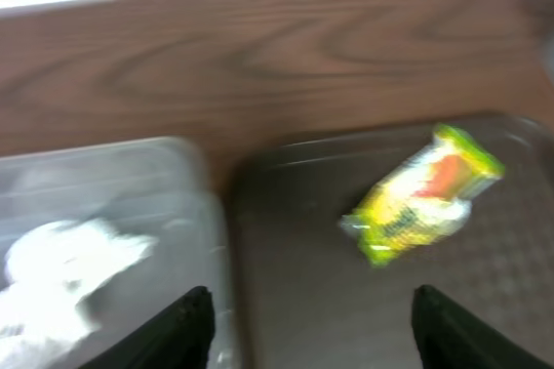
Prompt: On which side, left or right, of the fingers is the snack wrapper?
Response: Right

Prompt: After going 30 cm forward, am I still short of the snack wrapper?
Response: Nope

